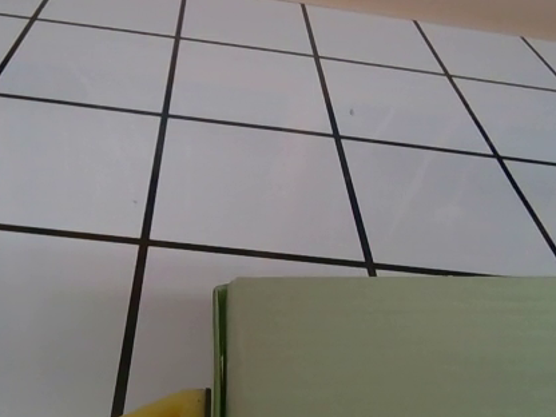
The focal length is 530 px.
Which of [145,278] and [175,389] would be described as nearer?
[175,389]

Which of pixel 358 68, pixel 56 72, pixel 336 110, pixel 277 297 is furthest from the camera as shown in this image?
pixel 358 68

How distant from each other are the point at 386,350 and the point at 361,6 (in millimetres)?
460

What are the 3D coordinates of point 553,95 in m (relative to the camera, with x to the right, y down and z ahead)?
(0.203, -0.083, 0.416)

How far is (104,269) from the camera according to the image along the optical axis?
0.205 m

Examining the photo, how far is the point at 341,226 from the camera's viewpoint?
0.255 metres

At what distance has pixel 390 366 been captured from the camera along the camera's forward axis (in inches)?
2.87

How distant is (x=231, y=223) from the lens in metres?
0.240

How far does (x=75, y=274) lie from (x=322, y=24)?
31.3 cm

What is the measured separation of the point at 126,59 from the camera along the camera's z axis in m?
0.332

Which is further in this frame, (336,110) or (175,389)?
(336,110)

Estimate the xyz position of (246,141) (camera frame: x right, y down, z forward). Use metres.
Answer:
(-0.018, -0.037, 0.291)

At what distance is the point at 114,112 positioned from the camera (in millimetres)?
287

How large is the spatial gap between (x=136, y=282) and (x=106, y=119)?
115 millimetres

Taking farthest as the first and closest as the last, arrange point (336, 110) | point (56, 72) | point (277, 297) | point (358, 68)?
point (358, 68) → point (336, 110) → point (56, 72) → point (277, 297)

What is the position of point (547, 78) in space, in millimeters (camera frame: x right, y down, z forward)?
(209, -101, 437)

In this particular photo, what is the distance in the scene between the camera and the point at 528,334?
8.0 cm

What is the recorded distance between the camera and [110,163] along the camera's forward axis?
25.4 cm

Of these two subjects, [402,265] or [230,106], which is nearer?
[402,265]

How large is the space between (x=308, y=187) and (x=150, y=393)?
13.6 centimetres

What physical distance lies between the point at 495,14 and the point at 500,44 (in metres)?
0.059

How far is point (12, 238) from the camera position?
206 mm

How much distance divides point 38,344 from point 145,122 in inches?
5.78
